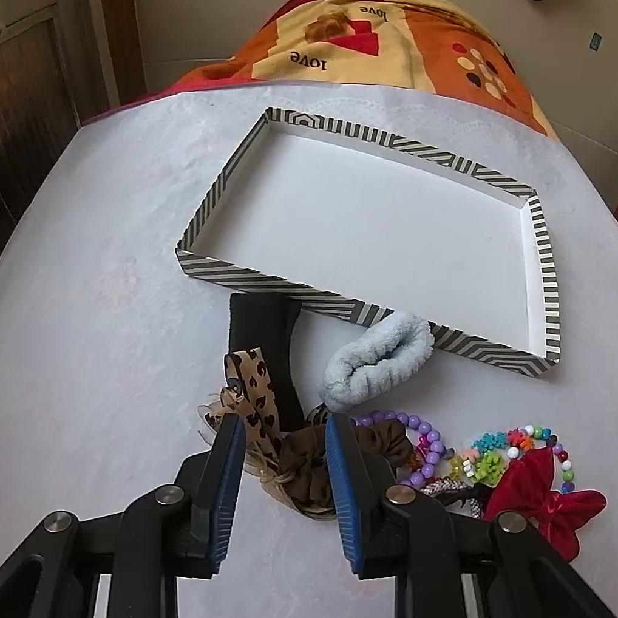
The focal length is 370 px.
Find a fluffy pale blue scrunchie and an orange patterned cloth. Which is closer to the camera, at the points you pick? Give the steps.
Fluffy pale blue scrunchie: pixel (393, 349), depth ~ 24.4 cm
Orange patterned cloth: pixel (376, 31), depth ~ 46.7 cm
Compare the depths: 24.4 < 46.7
Closer to the camera: fluffy pale blue scrunchie
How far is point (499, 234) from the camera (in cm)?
36.0
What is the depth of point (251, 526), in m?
0.209
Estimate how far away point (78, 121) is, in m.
0.540
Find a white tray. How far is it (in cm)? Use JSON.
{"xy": [382, 223], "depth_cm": 35.7}
